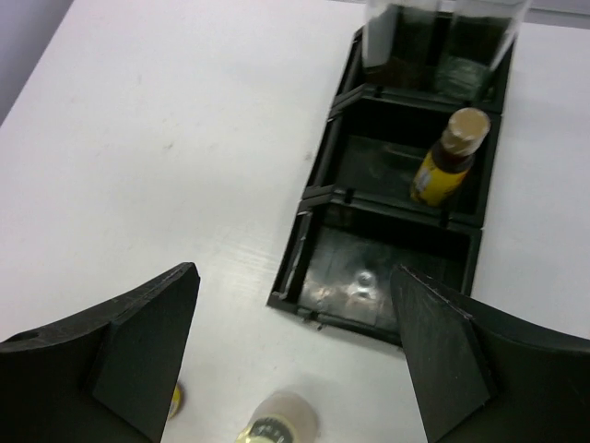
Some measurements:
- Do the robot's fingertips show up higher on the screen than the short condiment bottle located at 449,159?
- No.
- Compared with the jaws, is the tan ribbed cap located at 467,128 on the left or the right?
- Right.
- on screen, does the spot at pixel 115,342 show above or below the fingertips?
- Below.
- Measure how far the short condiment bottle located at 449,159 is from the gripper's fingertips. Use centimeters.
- 21.2 cm.
